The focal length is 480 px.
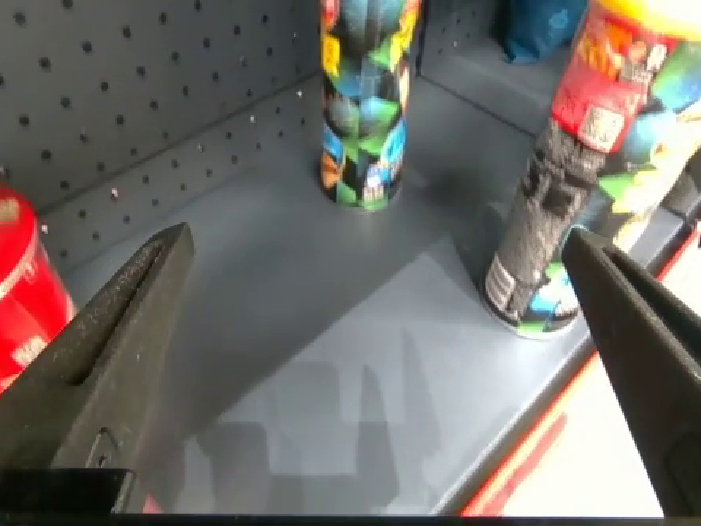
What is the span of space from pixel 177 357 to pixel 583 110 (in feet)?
0.86

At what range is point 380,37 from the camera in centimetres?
27.7

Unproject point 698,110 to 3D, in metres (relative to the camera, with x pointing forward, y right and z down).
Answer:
(0.189, 0.136, -0.059)

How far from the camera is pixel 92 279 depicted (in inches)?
13.34

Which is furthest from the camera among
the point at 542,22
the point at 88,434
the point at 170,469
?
the point at 542,22

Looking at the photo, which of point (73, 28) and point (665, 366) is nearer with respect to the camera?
point (665, 366)

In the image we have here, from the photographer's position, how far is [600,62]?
7.52 inches

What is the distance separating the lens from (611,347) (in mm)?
105

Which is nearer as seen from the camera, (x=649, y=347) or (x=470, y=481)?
(x=649, y=347)

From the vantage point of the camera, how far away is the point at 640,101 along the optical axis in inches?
7.46

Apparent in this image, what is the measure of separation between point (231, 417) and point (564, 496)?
199 millimetres

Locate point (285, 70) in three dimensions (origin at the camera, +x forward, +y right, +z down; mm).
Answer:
(381, -51, -152)

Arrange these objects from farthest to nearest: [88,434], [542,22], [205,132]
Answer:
[542,22]
[205,132]
[88,434]

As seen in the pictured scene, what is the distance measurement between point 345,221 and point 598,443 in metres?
0.23

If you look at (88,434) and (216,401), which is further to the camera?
(216,401)

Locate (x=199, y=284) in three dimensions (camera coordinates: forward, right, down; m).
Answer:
(0.337, -0.106, 0.015)

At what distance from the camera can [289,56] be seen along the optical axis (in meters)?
0.38

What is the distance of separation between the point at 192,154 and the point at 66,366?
31.0 centimetres

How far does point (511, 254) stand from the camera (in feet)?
0.93

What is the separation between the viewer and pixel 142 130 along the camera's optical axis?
12.79 inches

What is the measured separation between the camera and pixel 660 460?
0.09 meters

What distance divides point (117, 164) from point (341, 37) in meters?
0.17

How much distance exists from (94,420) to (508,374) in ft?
0.89
